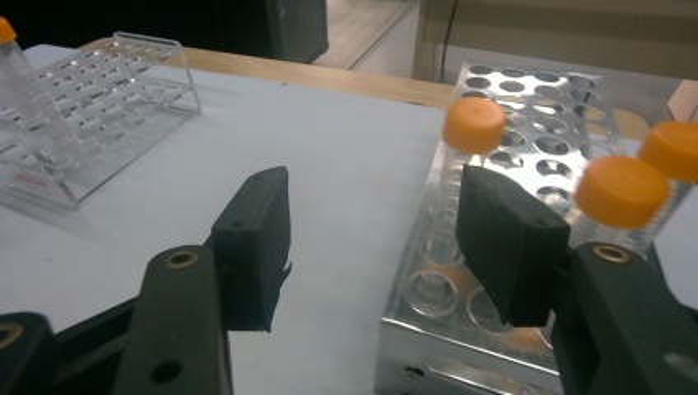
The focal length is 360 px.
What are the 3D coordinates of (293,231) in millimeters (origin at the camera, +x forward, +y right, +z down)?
(257, -39, 23)

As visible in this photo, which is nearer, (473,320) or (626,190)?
(626,190)

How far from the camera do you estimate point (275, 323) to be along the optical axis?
0.205 meters

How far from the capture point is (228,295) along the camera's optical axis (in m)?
0.078

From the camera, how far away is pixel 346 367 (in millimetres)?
187

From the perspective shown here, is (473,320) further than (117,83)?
No

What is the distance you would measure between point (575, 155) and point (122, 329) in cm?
21.8

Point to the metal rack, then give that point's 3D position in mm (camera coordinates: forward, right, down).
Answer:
(527, 106), at (238, 120, -62)

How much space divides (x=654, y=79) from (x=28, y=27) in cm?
269.4

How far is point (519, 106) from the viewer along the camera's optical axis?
9.37 inches

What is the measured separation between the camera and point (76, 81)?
28.1 cm

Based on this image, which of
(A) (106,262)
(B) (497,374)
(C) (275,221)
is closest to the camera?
(C) (275,221)

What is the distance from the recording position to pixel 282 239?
0.313 feet

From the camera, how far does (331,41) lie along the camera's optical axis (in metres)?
2.357

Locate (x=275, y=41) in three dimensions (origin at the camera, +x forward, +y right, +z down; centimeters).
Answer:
(151.7, -30.7, -66.8)

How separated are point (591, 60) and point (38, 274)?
1.565 meters

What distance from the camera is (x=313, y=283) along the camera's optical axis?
0.737 ft

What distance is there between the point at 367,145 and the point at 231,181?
0.412 ft

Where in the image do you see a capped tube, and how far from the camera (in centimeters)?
[474, 125], 12.1 centimeters
